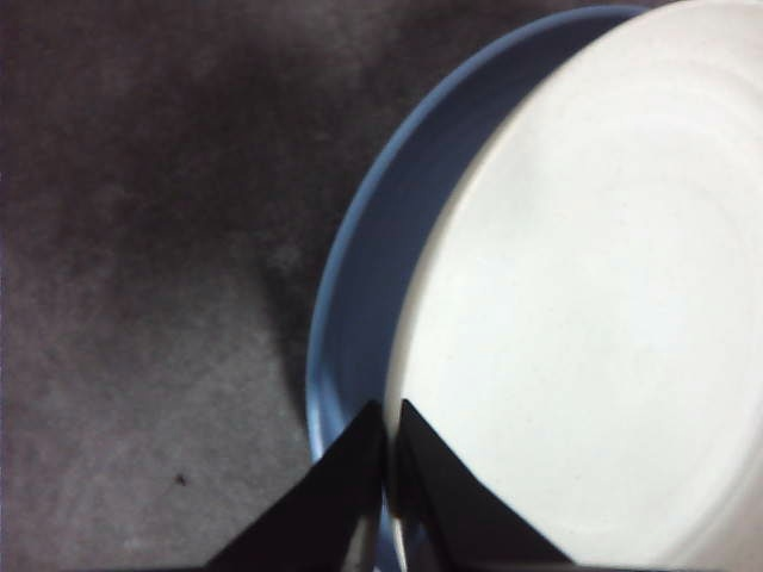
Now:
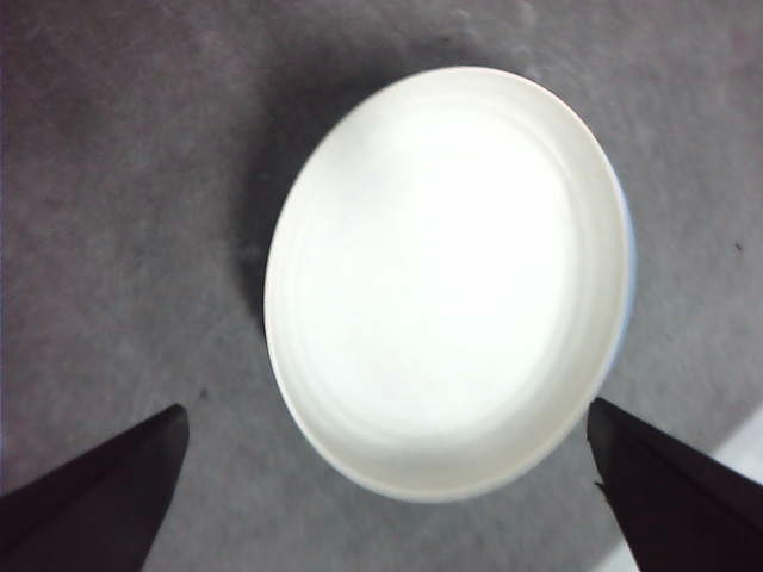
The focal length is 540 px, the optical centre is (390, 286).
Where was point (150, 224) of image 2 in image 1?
[124, 193]
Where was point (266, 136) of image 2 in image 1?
[334, 71]
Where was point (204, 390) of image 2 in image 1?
[182, 472]
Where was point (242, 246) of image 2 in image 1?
[273, 245]
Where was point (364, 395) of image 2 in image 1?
hidden
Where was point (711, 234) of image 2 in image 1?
out of view
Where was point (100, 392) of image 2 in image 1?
[6, 470]
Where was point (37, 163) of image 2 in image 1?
out of view
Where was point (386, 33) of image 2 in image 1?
out of view
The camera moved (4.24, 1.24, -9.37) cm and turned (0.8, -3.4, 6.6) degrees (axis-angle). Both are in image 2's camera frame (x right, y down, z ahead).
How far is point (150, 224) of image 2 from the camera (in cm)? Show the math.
Match in image 1: (124, 193)
Lens distortion: small
Corrected for the turn = (124, 193) rotated by (-0.8, 3.4, -6.6) degrees = (155, 232)
Parallax in y = 232 − 224 = 8 px, too small to triangulate
Estimated depth ≈ 23.0 cm
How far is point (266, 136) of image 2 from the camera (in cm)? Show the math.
Match in image 1: (334, 71)
Lens distortion: small
Corrected for the turn = (334, 71) rotated by (-0.8, 3.4, -6.6) degrees = (343, 87)
Parallax in x = 343 − 266 = 77 px
Pixels from centre = 343 − 390 = -47 px
Depth = (focal length × move right − pixels from centre × move ahead) / parallax = (540 × 4.24 − (-47) × (-9.37)) / 77 = (2289.6 − 440.39) / 77 = 1849.21 / 77 = 24.0 cm
